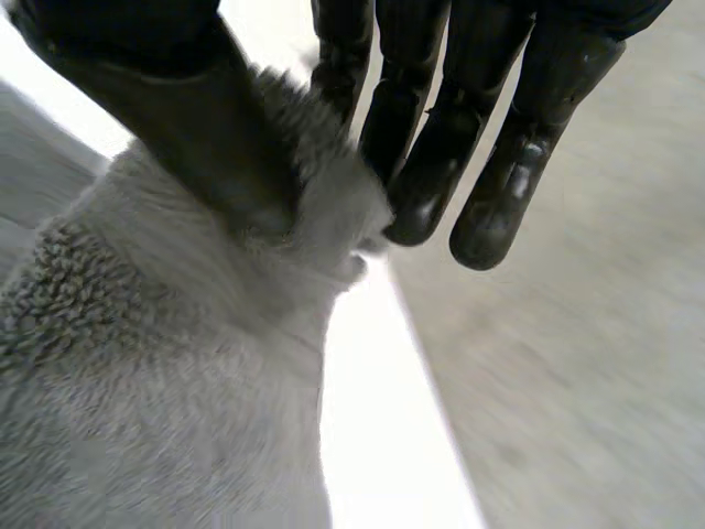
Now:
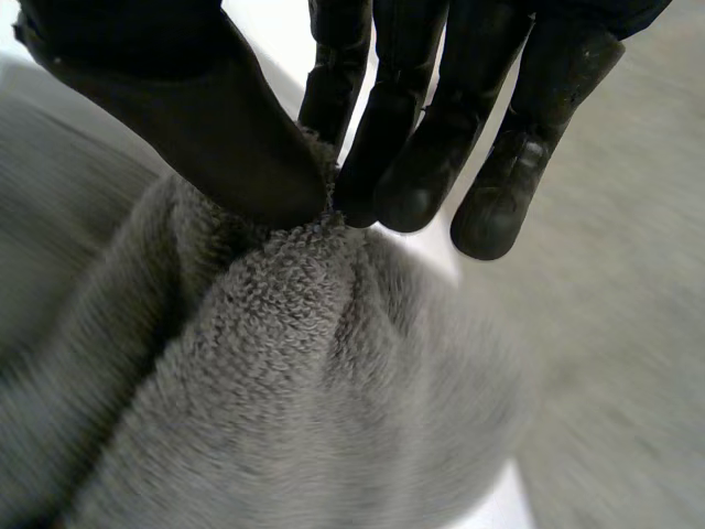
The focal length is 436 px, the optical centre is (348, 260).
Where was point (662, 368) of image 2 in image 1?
[534, 293]
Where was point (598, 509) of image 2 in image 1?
[490, 435]
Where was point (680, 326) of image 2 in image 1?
[545, 251]
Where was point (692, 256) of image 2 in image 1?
[550, 183]
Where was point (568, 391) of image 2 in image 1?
[456, 329]
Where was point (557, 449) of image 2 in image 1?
[450, 385]
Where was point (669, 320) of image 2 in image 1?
[536, 246]
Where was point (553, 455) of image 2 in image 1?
[447, 393]
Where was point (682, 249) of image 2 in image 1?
[542, 178]
